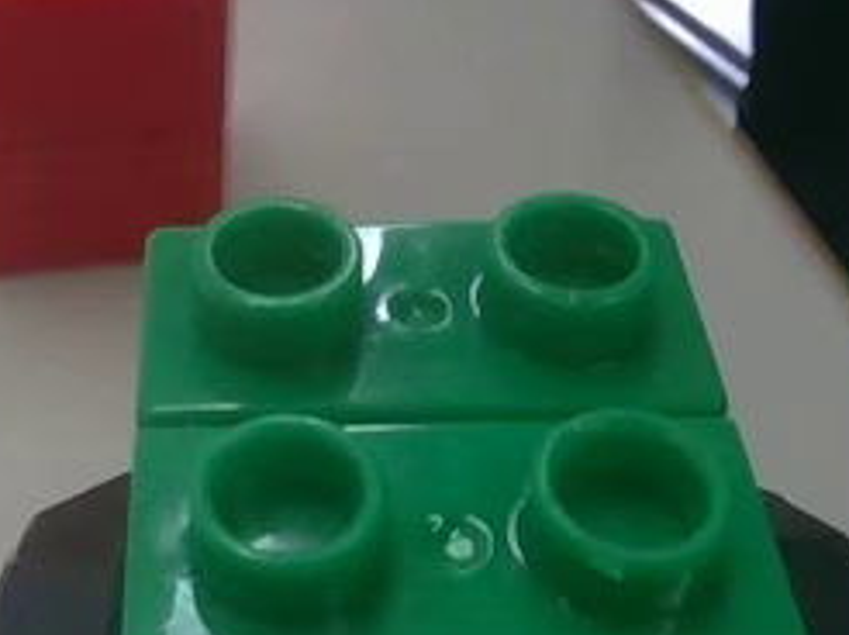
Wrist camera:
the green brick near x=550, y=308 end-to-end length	3.4 centimeters.
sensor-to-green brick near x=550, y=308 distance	7.9 centimeters.
